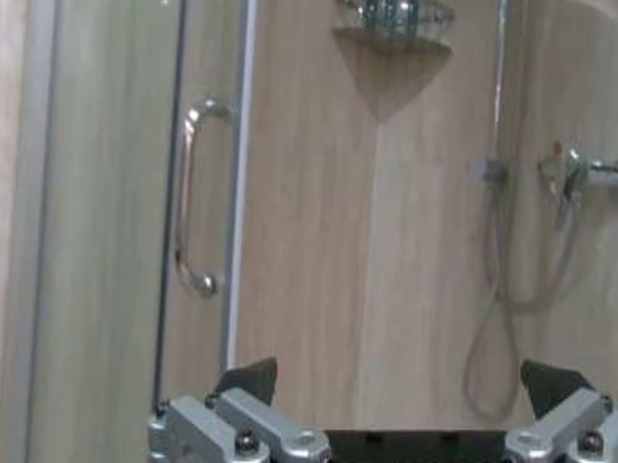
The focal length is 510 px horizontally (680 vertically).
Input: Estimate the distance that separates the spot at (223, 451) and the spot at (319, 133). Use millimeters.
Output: 1133 mm
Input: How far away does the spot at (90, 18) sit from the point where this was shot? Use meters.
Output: 0.826 m
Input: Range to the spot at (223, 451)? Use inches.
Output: 5.3 in
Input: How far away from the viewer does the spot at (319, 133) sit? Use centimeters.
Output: 124.4 cm
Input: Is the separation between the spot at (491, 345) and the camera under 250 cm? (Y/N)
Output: Y
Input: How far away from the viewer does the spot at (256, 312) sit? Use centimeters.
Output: 115.8 cm
